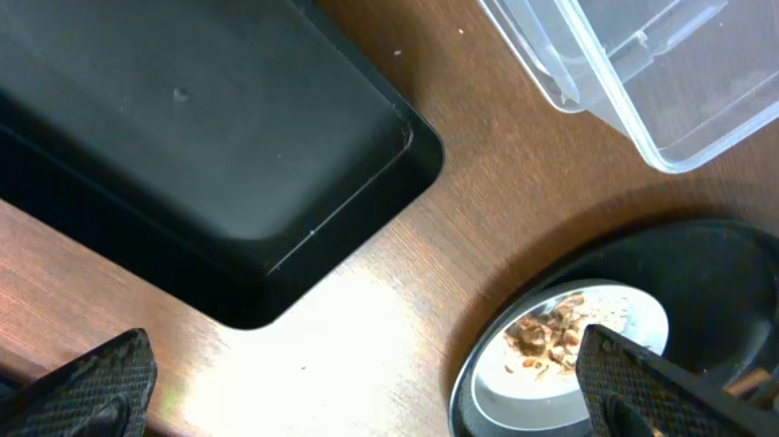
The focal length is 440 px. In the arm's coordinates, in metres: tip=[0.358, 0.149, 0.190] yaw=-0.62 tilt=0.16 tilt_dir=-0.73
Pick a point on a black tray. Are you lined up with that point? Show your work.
Black tray: at (170, 113)
Going straight down, the gripper lands at: (321, 107)
Offset right in the picture ~ -0.088 m
Offset up in the picture ~ 0.000 m
Picture right, in the arm's axes = (cos(yaw), sin(yaw)) = (cos(-0.62), sin(-0.62)) = (0.814, -0.581)
Picture up, in the arm's axes = (-sin(yaw), cos(yaw)) = (0.581, 0.814)
Move = offset right * picture right + offset up * picture up = -0.088 * (0.814, -0.581) + 0.000 * (0.581, 0.814) = (-0.072, 0.051) m
New position = tip + move = (0.358, 0.149) + (-0.072, 0.051) = (0.286, 0.200) m
Length of the move = sqrt((-0.072)**2 + 0.051**2) = 0.088 m
Lined up (within 0.02 m)? 0.088 >= 0.02, so no
